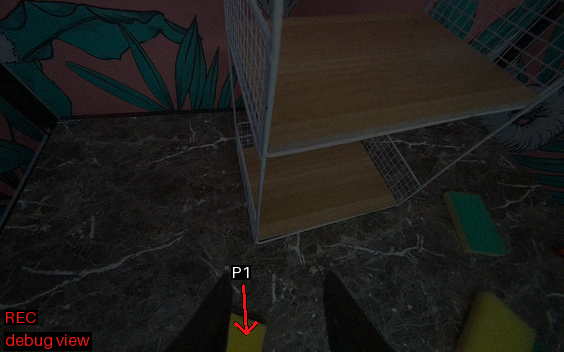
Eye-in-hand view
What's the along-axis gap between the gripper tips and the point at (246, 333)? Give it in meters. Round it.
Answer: 0.09 metres
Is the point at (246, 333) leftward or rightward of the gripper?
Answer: left
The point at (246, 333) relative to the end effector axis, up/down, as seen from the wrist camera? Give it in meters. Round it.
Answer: 0.22 metres down
